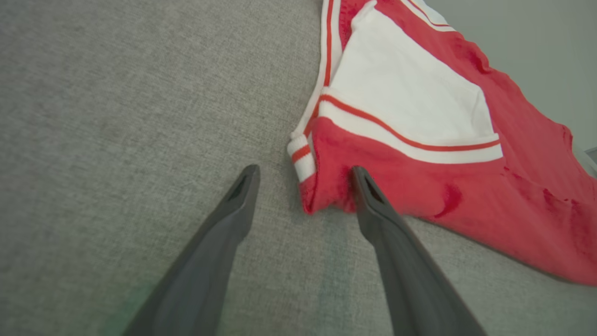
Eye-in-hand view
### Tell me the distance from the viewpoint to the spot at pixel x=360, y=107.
12.0 centimeters

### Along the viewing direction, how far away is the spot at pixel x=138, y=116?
9.2 centimeters

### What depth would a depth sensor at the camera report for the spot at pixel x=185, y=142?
9.6 centimeters

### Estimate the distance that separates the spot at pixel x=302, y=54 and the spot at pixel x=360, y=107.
5.4 centimeters

